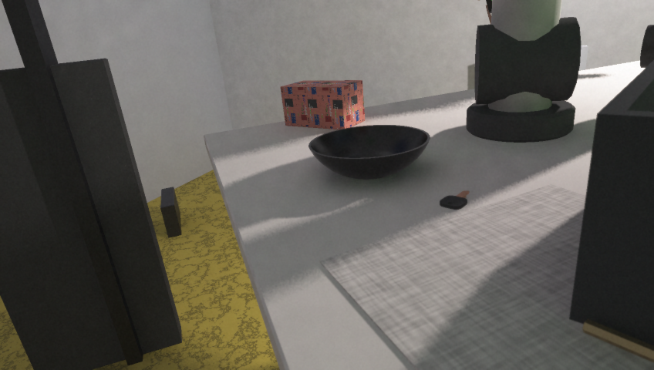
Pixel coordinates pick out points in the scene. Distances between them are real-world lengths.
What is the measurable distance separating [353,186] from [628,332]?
0.951 ft

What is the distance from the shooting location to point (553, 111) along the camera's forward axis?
557mm

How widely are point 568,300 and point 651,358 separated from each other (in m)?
0.054

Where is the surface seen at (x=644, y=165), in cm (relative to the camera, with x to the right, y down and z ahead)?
(14.6, -0.9, 19.5)

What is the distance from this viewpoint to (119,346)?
1.572 m

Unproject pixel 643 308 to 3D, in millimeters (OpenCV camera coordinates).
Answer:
(161, 63, 215)

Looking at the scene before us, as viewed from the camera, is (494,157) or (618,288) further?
(494,157)

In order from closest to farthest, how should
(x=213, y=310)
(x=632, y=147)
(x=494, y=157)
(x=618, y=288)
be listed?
(x=632, y=147)
(x=618, y=288)
(x=494, y=157)
(x=213, y=310)

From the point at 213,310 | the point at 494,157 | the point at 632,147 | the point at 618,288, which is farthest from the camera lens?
the point at 213,310

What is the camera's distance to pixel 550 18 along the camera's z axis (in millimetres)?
525

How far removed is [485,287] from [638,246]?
94 millimetres

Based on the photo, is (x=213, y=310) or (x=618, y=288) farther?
(x=213, y=310)

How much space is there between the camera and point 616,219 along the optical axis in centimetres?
21.0

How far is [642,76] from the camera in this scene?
10.75 inches

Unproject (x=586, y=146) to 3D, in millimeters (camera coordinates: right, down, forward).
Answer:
(319, -47, 520)

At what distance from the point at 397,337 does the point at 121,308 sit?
1502 mm

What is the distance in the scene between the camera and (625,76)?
3.003ft

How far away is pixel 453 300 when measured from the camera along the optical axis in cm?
26.9

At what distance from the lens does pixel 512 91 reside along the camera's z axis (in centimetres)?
56.2

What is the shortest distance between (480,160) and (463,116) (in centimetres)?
24.0

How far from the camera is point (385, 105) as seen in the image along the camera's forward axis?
872mm

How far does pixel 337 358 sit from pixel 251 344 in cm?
150.0
